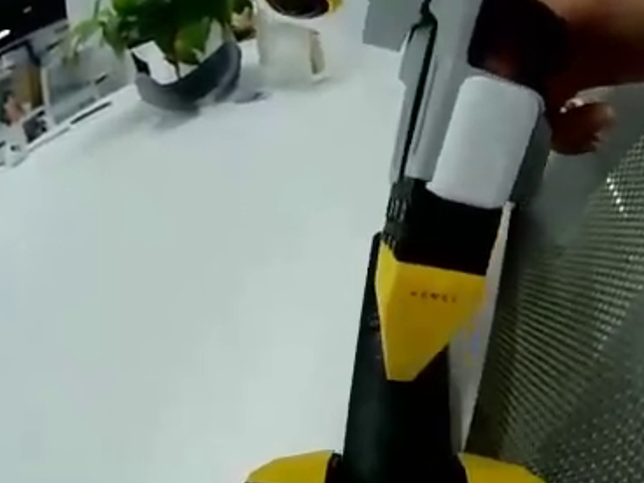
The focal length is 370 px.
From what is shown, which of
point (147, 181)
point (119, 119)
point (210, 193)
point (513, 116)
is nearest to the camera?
point (513, 116)

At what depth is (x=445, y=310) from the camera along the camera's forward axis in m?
0.095

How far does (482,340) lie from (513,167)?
4.15 inches

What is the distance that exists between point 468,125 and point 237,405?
0.144 meters

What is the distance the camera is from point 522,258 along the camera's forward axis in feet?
0.599

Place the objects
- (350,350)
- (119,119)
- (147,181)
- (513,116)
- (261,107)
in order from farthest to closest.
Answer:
(119,119), (261,107), (147,181), (350,350), (513,116)

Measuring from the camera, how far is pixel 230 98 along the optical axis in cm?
55.4

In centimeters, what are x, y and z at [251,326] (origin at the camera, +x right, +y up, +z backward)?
(-3.8, -4.3, -18.7)

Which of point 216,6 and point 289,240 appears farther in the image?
point 216,6

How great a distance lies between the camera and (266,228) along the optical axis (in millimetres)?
254

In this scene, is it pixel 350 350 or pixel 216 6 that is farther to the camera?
pixel 216 6

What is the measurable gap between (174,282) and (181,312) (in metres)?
0.028

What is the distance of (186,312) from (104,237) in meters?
0.147

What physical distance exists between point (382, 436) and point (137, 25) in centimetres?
65.4

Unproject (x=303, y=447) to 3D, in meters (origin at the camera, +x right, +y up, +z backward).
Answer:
(-0.011, -0.081, -0.132)

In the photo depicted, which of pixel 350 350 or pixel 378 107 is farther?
pixel 378 107

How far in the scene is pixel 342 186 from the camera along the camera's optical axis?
28.6cm

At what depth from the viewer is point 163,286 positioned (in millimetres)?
223

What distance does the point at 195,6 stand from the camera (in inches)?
18.96

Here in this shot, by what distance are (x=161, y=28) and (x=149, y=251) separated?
45.2cm

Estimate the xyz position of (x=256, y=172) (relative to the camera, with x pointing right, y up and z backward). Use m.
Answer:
(-0.060, 0.062, -0.326)

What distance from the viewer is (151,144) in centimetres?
44.6

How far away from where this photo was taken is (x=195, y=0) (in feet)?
1.561
